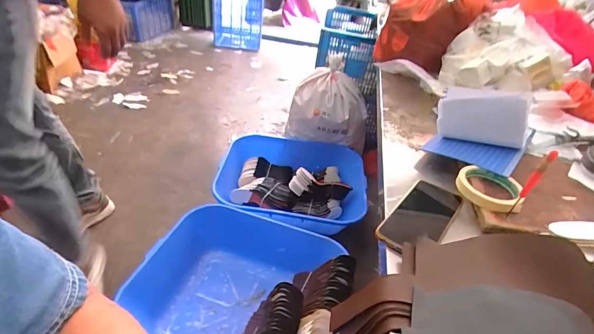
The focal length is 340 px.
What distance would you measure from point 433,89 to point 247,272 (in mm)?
850

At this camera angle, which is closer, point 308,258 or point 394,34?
point 394,34

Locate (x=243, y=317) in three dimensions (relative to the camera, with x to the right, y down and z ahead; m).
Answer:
(-0.172, 0.482, 1.105)

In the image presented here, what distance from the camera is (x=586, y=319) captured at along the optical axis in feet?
1.219

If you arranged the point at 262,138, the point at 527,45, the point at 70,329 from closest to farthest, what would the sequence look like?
the point at 70,329, the point at 527,45, the point at 262,138

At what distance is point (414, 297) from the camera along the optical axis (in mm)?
375

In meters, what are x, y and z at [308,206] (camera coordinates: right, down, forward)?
(0.049, 0.172, 1.483)

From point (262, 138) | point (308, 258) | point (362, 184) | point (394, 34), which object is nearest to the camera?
point (394, 34)

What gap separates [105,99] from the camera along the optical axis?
213.7cm

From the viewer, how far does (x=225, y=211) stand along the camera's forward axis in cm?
126.2

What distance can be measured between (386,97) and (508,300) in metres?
0.574

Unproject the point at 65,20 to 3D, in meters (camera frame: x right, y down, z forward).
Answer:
(-1.405, -0.886, 2.090)

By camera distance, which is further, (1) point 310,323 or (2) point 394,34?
(2) point 394,34

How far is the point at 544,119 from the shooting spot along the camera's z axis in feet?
2.303

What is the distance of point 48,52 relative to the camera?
77.91 inches

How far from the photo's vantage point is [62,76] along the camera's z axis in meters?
2.088

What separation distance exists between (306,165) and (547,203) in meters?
1.221

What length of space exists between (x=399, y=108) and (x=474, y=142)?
21.6 centimetres

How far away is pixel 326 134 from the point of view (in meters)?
1.587

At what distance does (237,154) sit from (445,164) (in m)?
1.185

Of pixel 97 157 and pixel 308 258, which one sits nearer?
pixel 308 258

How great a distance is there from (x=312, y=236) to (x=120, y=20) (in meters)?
0.846

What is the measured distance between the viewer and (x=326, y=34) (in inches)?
65.94
